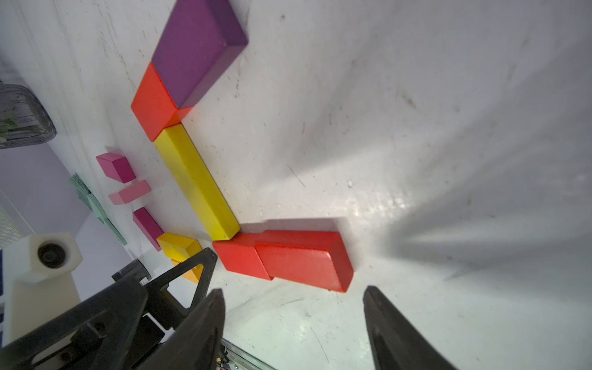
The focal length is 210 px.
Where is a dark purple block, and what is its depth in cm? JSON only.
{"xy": [202, 41], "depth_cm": 9.2}
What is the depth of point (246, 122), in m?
0.119
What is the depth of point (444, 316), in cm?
10.3
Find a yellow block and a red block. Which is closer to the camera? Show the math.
Yellow block: pixel (179, 154), depth ≈ 15.0 cm
Red block: pixel (305, 257), depth ≈ 11.9 cm
Depths: 11.9 < 15.0
Closer to the camera: red block
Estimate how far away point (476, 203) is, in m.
0.075
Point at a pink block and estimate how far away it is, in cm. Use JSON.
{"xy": [114, 163], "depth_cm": 24.8}
